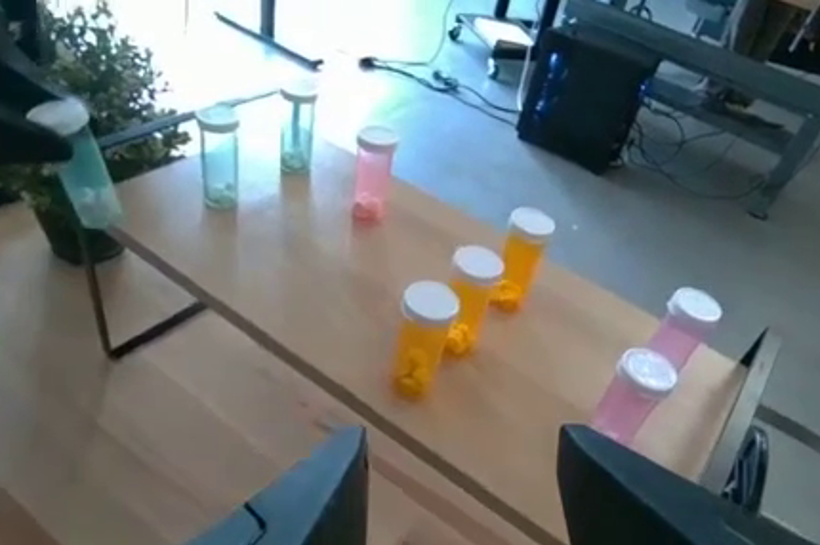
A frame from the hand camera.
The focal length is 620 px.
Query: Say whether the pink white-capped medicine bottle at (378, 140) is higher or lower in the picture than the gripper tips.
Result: Higher
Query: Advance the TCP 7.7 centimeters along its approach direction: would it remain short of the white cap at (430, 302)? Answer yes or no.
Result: Yes
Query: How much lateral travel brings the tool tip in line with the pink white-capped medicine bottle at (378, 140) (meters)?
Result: Left: 0.034 meters
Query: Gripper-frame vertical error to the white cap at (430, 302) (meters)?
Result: Down: 0.027 meters
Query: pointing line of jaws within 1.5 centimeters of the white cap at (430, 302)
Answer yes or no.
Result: No
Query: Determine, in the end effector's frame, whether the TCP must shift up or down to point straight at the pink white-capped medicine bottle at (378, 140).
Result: Up
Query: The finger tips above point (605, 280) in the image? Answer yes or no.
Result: No
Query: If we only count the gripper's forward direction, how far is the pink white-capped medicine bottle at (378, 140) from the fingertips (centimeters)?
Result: 32.0 centimeters
